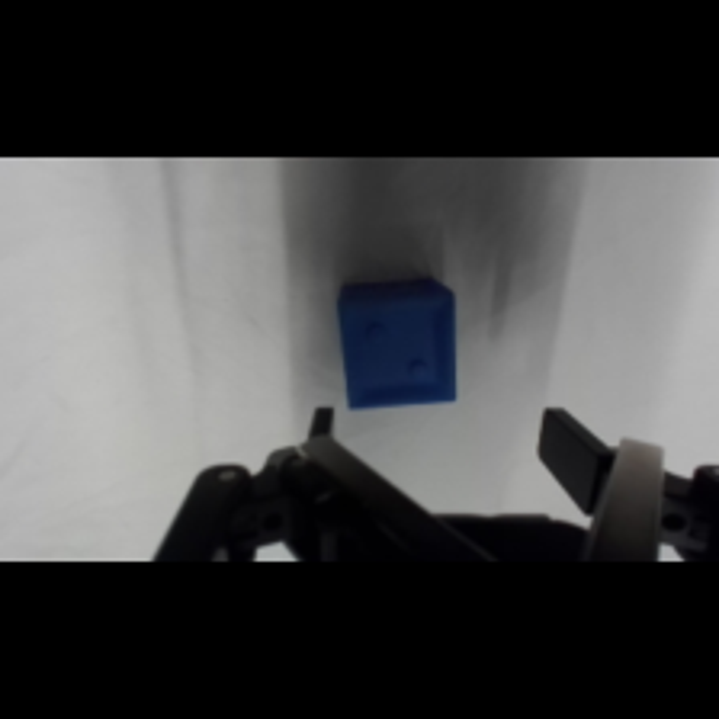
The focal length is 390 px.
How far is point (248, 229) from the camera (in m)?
0.215
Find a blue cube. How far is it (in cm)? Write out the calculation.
Location: (399, 338)
Edge pixels: (345, 348), (454, 340)
Size in the image = sqrt((454 - 345)^2 + (348 - 340)^2) = 109 px
True size ≈ 5.2 cm
Depth = focal length * true size / size in the image = 390 * 5.2 / 109 = 18.6 cm
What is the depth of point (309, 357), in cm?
23.8
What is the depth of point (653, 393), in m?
0.245
